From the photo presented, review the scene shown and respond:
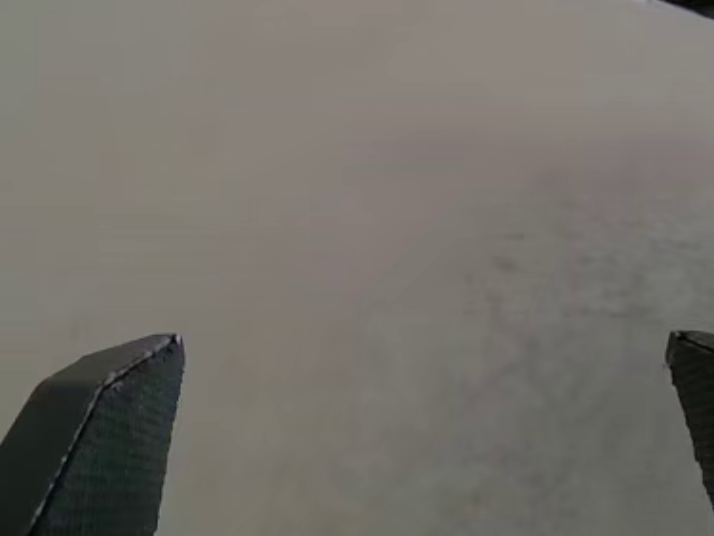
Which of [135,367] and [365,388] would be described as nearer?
[135,367]

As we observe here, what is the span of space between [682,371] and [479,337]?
0.477ft

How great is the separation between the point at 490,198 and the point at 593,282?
2.54 inches

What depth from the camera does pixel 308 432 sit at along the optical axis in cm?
20.7

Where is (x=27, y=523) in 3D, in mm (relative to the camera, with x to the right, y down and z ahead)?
(-27, 21, 59)

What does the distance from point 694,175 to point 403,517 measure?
242 mm

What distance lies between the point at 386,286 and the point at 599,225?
10.1 cm

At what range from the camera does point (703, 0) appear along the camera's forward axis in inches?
7.93

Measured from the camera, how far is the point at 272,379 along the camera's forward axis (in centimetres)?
22.3

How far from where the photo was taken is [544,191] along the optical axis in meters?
0.33

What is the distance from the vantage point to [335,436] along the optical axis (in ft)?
0.68

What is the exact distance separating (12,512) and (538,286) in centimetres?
23.1

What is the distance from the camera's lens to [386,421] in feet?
0.70

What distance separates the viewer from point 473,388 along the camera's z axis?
8.91 inches

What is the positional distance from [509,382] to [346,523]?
2.86 inches

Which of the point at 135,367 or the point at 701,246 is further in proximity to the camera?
the point at 701,246

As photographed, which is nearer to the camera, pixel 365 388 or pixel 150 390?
pixel 150 390

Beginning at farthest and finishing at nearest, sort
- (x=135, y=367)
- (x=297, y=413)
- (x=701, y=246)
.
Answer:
(x=701, y=246) > (x=297, y=413) > (x=135, y=367)

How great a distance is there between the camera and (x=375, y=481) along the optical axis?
0.20 m

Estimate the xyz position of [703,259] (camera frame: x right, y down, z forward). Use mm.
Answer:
(134, -3, 294)

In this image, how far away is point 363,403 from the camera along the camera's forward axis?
218 millimetres

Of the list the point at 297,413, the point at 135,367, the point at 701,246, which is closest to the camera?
the point at 135,367

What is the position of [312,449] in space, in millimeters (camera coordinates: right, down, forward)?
(-12, 49, 203)
